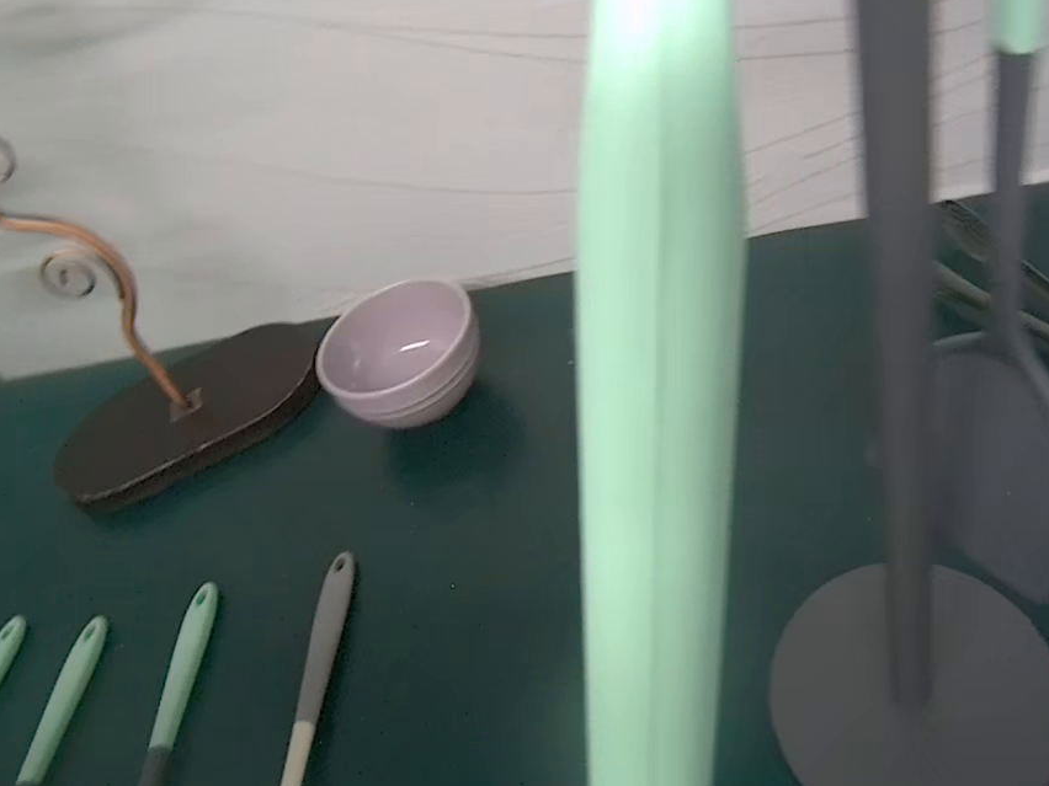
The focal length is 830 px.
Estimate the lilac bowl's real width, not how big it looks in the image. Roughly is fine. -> 5 inches
